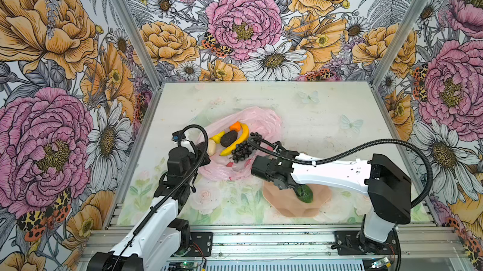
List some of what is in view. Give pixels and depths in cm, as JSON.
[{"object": "white vented cable duct", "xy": [210, 267], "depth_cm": 71.8}, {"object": "dark brown fake fruit", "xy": [227, 138], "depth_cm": 95.6}, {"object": "yellow fake lemon", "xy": [217, 138], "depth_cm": 95.7}]
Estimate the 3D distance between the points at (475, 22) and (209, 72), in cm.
107.2
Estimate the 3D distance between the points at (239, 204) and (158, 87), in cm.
78.4
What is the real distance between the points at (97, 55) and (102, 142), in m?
0.313
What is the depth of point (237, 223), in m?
0.804
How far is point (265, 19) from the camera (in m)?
1.004
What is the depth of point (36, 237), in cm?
58.8
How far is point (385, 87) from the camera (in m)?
1.205
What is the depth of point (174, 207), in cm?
58.8
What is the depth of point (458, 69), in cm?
76.9
